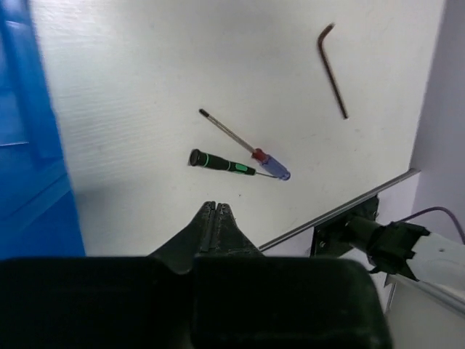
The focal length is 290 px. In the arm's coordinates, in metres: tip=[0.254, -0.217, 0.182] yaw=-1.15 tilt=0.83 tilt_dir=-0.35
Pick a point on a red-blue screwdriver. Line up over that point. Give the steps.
Red-blue screwdriver: at (267, 161)
Where the gripper would land: (120, 150)
Offset right in the image ~ 0.184 m
Offset up in the image ~ -0.040 m
Image right, in the arm's axes = (cos(yaw), sin(yaw)) = (cos(-1.15), sin(-1.15)) = (0.408, -0.913)
Image up, in the arm's axes = (-sin(yaw), cos(yaw)) = (0.913, 0.408)
Move = offset right * image right + offset up * image up = 0.184 * (0.408, -0.913) + (-0.040) * (0.913, 0.408) = (0.039, -0.184) m
New position = tip + move = (0.254, -0.217) + (0.039, -0.184) = (0.293, -0.401) m
Distance to move = sqrt(0.039**2 + (-0.184)**2) = 0.188 m
Already lined up (within 0.02 m)? 0.188 >= 0.02, so no
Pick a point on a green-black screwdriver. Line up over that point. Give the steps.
Green-black screwdriver: at (199, 158)
Where the gripper would land: (120, 150)
Offset right in the image ~ 0.079 m
Offset up in the image ~ -0.017 m
Image right, in the arm's axes = (cos(yaw), sin(yaw)) = (cos(-1.15), sin(-1.15)) = (0.408, -0.913)
Image up, in the arm's axes = (-sin(yaw), cos(yaw)) = (0.913, 0.408)
Move = offset right * image right + offset up * image up = 0.079 * (0.408, -0.913) + (-0.017) * (0.913, 0.408) = (0.017, -0.079) m
New position = tip + move = (0.254, -0.217) + (0.017, -0.079) = (0.271, -0.296) m
Distance to move = sqrt(0.017**2 + (-0.079)**2) = 0.081 m
Already lined up (within 0.02 m)? 0.081 >= 0.02, so no
